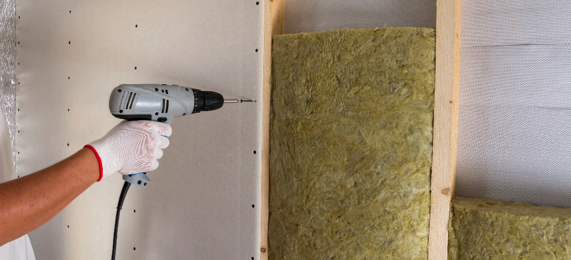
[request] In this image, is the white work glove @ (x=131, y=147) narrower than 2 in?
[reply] no
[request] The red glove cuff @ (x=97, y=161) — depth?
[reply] approx. 79.2 cm
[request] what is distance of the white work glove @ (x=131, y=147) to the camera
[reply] approx. 85.1 cm
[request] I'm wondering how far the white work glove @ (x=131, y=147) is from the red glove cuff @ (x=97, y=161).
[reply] approx. 7.7 cm
